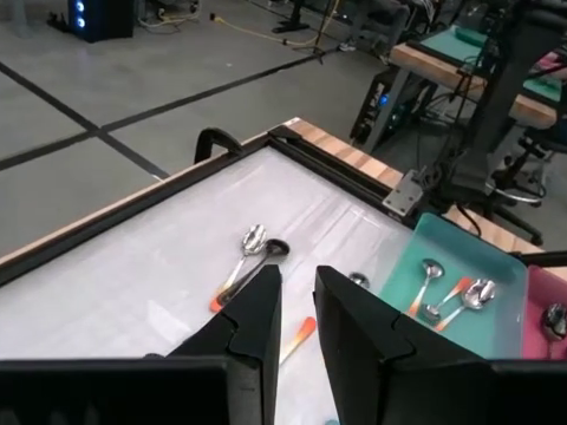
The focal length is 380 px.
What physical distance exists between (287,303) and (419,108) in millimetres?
2648

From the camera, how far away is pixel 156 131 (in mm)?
2293

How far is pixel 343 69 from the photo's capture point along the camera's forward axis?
3.946m

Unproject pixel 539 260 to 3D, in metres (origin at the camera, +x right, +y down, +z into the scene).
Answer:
(0.425, 0.080, 0.656)

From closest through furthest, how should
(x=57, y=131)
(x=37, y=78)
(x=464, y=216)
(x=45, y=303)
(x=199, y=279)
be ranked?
(x=45, y=303) < (x=199, y=279) < (x=464, y=216) < (x=57, y=131) < (x=37, y=78)

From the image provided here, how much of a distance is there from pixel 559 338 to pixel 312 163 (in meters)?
0.519

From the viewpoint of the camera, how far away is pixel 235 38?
388.7cm

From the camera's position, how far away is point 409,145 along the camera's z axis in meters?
2.689

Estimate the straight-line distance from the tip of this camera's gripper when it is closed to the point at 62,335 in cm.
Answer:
41.5

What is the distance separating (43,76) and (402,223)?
265.1 cm

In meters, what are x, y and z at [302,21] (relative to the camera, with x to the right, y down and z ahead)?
(0.240, -2.424, 4.889)

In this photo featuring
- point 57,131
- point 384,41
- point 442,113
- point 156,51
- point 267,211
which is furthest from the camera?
point 384,41

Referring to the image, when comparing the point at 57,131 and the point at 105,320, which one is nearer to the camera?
the point at 105,320

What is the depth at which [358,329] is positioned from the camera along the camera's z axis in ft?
0.234

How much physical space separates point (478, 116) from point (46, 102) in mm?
2425

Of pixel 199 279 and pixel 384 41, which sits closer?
pixel 199 279

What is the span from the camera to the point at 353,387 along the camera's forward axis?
7.5 cm

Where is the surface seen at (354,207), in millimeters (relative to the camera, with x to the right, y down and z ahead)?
(138, -10, 759)

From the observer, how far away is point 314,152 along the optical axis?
865mm

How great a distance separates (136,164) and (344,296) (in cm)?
210.7

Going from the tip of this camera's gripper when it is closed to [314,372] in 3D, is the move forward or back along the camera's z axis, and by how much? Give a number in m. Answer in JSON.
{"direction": "forward", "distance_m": 0.357}

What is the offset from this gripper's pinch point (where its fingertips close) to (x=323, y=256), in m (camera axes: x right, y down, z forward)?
(0.059, 0.052, 0.519)

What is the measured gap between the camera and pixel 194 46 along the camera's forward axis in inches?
136.50

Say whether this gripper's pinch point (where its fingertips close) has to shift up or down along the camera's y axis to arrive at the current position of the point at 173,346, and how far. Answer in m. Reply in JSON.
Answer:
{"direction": "down", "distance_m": 0.138}

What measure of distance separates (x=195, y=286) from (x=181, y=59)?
121.63 inches

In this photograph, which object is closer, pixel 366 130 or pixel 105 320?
pixel 105 320

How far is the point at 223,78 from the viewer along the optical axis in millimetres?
3100
